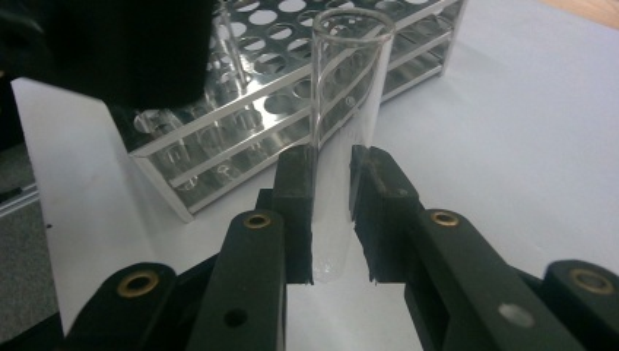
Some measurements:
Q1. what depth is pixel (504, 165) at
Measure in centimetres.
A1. 21.6

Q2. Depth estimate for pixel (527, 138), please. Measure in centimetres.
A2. 22.8

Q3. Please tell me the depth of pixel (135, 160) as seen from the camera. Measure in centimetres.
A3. 15.1

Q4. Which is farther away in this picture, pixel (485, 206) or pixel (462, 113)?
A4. pixel (462, 113)

